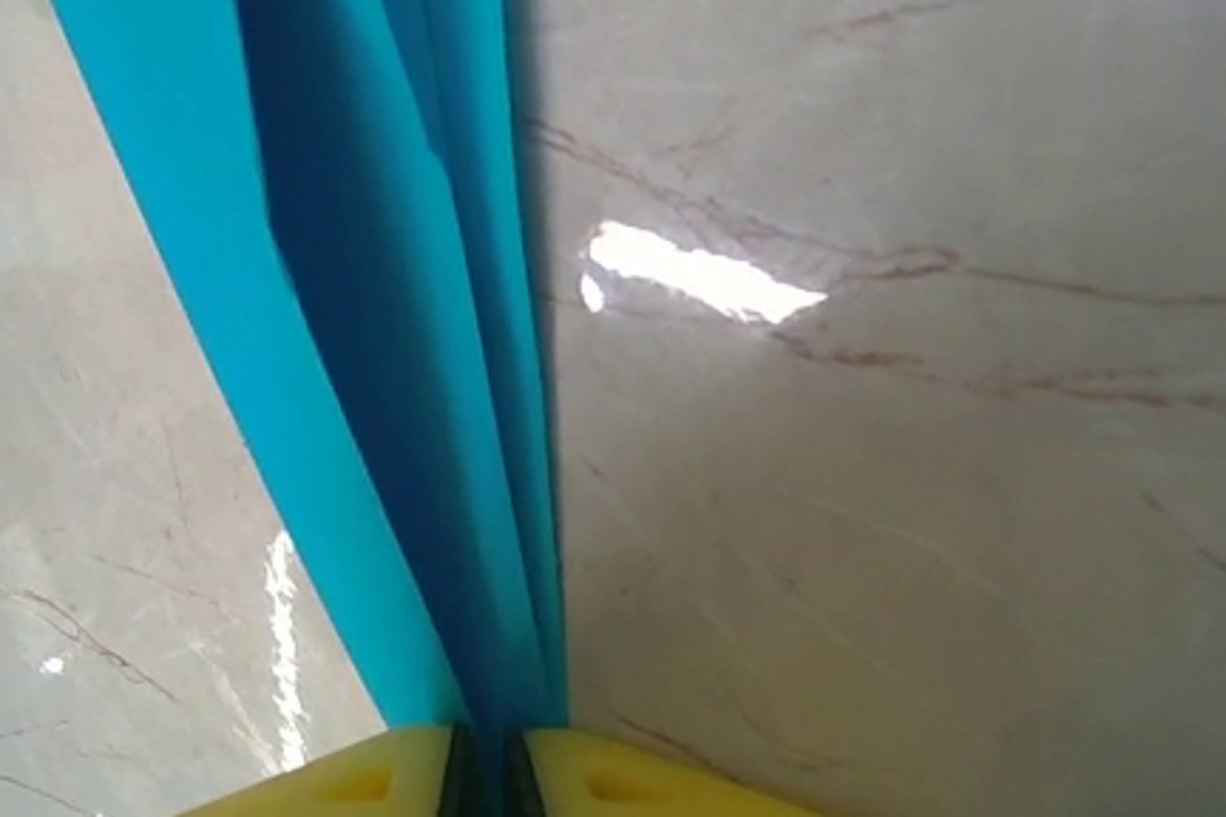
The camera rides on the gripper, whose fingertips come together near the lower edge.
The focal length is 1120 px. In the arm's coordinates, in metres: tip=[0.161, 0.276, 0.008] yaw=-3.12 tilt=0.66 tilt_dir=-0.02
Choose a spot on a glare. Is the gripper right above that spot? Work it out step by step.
Glare: pixel (736, 287)
Spot straight below the gripper: (492, 781)
Offset right in the picture: about 0.017 m
Offset up in the picture: about 0.048 m
Picture right, in the arm's axes = (cos(yaw), sin(yaw)) = (cos(-3.12), sin(-3.12)) = (-1.000, -0.022)
Picture up, in the arm's axes = (-sin(yaw), cos(yaw)) = (0.022, -1.000)
Move = offset right * picture right + offset up * picture up = 0.017 * (-1.000, -0.022) + 0.048 * (0.022, -1.000) = (-0.016, -0.048) m
Goal = tip + move = (0.161, 0.276) + (-0.016, -0.048) = (0.145, 0.228) m
Distance to move = sqrt((-0.016)^2 + (-0.048)^2) = 0.051 m
Lined up (within 0.02 m)? 0.051 >= 0.02, so no
